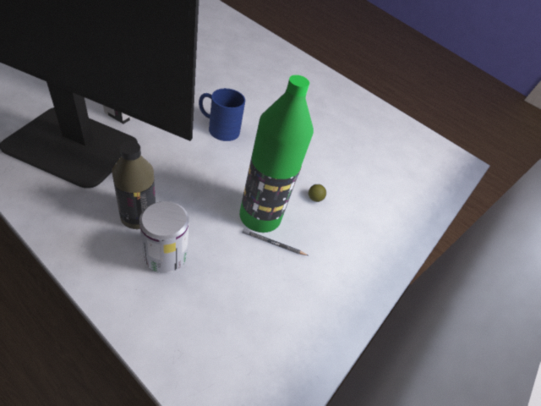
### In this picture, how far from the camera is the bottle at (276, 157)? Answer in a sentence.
Measured from the camera, the bottle at (276, 157) is 57 centimetres away.

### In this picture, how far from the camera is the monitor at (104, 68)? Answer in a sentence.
Measured from the camera, the monitor at (104, 68) is 59 centimetres away.

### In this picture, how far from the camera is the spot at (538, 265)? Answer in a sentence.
Measured from the camera, the spot at (538, 265) is 46 centimetres away.

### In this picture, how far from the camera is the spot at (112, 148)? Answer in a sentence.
Measured from the camera, the spot at (112, 148) is 77 centimetres away.

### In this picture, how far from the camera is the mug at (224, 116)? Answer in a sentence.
Measured from the camera, the mug at (224, 116) is 82 centimetres away.

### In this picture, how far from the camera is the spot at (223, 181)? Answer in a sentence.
Measured from the camera, the spot at (223, 181) is 79 centimetres away.

